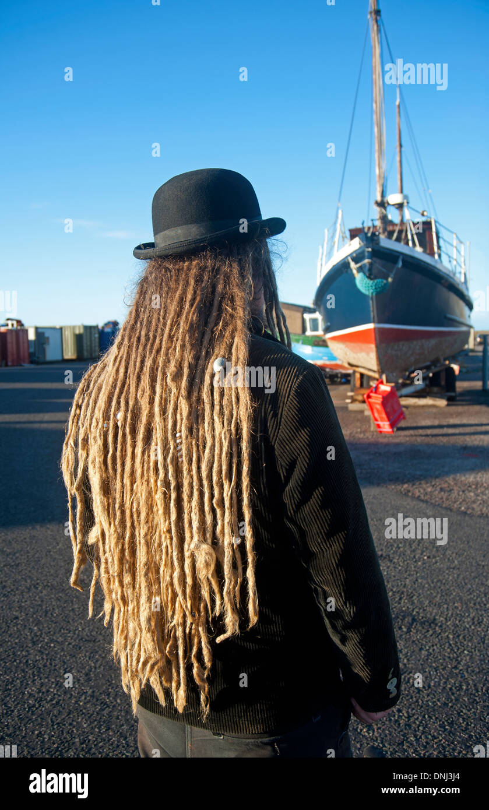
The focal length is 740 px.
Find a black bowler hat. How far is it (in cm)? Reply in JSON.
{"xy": [206, 212], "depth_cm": 139.1}
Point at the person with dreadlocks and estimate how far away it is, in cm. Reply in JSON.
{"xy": [227, 504], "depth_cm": 124.1}
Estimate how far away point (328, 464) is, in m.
1.240
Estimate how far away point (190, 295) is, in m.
1.327
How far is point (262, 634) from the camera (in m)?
1.292
